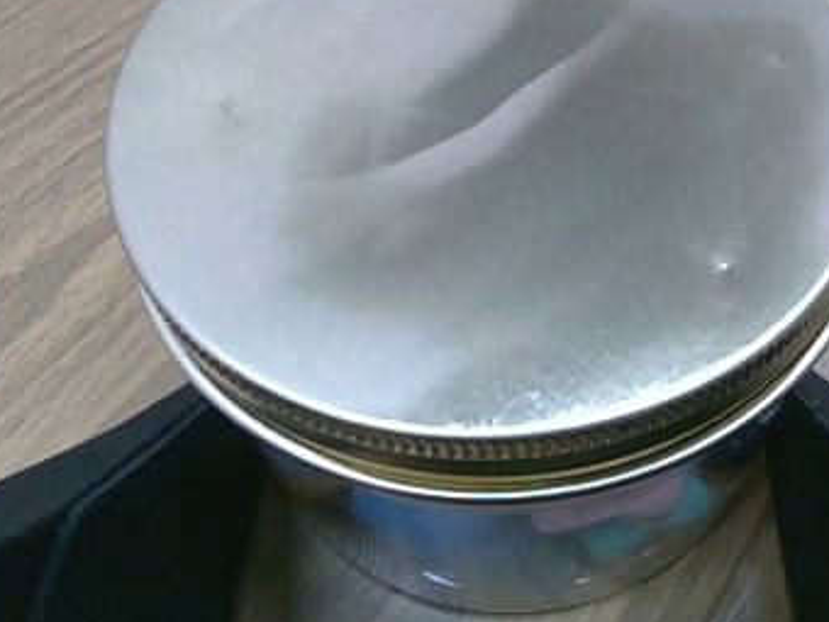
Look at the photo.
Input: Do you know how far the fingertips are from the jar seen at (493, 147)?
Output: It measures 6.0 centimetres.
